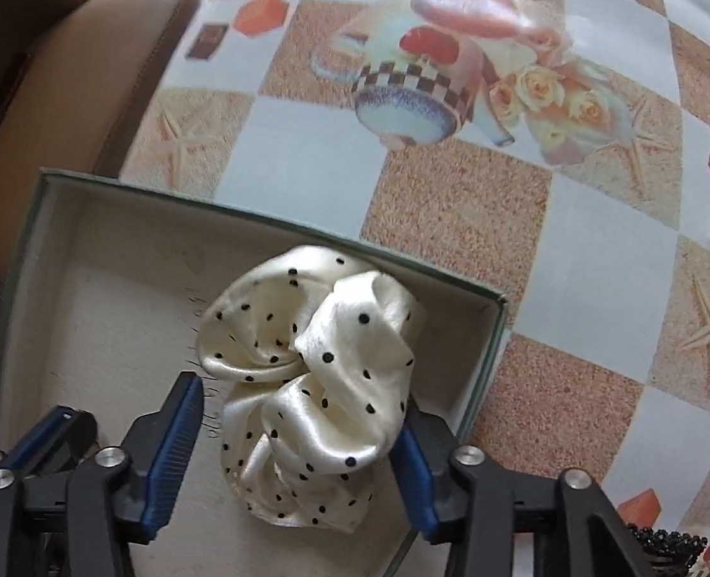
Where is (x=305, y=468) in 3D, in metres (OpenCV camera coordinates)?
(-0.012, 0.048, 0.095)

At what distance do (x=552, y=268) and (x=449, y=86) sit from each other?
3.28 inches

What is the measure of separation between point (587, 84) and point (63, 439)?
27.9 centimetres

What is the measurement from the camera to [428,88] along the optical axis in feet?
0.482

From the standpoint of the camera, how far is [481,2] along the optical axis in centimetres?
14.4

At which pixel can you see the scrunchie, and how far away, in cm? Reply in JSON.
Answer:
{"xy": [316, 376], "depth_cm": 9.1}

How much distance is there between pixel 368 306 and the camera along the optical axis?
9.0 centimetres

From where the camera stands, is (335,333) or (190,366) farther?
(190,366)

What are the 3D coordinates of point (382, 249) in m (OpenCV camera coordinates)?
(0.008, -0.011, 0.111)

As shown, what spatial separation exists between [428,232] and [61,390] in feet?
0.672

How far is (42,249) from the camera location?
0.154m

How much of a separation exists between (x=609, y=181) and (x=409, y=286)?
98mm

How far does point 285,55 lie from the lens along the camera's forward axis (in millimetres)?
160

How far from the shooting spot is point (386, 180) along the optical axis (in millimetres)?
148

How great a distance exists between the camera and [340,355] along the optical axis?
90mm

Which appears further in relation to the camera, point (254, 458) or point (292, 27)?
point (292, 27)

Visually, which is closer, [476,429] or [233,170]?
[476,429]

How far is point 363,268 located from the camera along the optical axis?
0.352 ft
